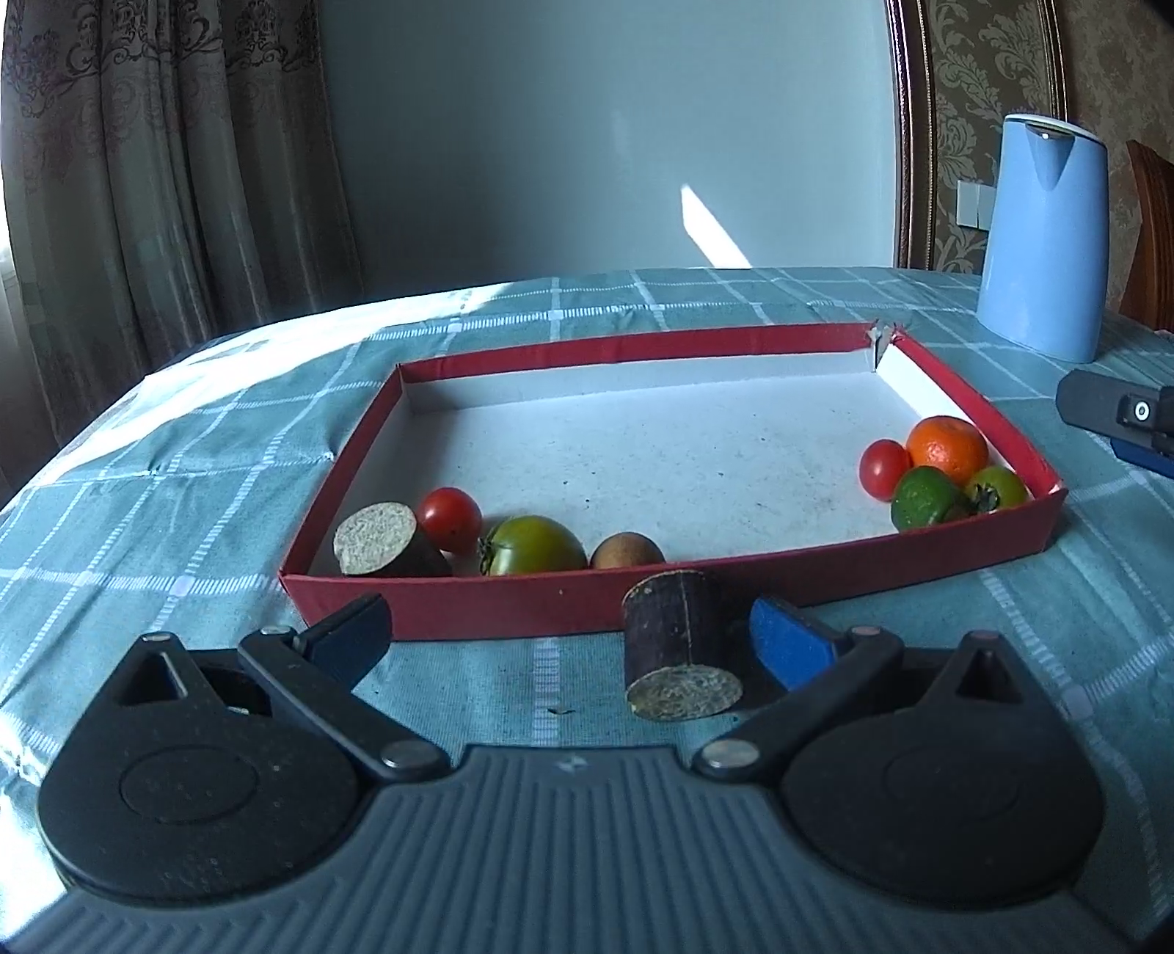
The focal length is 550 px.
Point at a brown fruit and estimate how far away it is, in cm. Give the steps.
Position in the image: (621, 548)
Edges: (594, 552), (658, 547)
Span in the image = √((658 − 594)² + (552 − 547)²) = 64 px
Real span ≈ 2.1 cm
Distance = focal length × real span ÷ span in the image = 550 × 2.1 ÷ 64 = 18.0 cm
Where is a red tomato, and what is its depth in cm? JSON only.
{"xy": [886, 461], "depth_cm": 21.0}
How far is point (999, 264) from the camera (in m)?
0.378
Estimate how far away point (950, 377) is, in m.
0.251
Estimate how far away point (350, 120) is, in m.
1.002
